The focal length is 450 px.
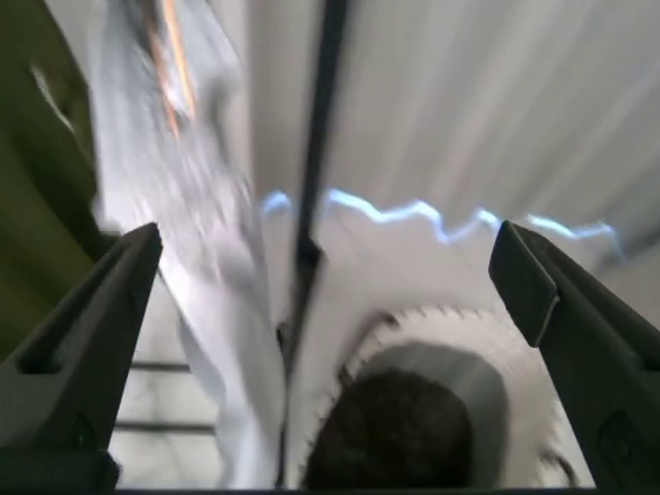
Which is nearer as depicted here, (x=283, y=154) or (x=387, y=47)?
(x=387, y=47)

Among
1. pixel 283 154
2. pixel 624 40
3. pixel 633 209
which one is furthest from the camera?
pixel 633 209

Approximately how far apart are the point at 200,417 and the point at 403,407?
0.50 m

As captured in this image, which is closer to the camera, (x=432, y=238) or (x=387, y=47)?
(x=387, y=47)

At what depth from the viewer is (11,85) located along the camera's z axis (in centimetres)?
39.9

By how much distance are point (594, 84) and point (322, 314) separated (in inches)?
33.14

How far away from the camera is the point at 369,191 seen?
1339 millimetres

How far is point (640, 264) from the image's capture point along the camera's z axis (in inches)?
51.68

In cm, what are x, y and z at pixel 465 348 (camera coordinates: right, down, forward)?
(27.0, 20.4, 91.5)

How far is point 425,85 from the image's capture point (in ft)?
3.30

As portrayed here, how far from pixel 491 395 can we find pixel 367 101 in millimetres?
696

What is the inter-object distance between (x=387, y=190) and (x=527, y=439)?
776mm

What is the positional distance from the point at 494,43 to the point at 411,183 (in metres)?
0.47

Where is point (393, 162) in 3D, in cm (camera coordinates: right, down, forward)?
(17.0, -23.0, 122.6)

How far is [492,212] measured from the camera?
1420mm

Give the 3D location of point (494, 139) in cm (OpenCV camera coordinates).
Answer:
(40.8, -27.1, 114.3)

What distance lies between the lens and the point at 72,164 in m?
0.51

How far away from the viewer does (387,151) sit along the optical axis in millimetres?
1187

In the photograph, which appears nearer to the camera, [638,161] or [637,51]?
[637,51]

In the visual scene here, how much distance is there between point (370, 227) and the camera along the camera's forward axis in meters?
1.43

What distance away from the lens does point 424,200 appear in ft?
4.58

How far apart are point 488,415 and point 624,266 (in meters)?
0.75

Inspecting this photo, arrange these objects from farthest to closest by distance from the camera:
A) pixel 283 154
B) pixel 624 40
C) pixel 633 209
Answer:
pixel 633 209 → pixel 283 154 → pixel 624 40
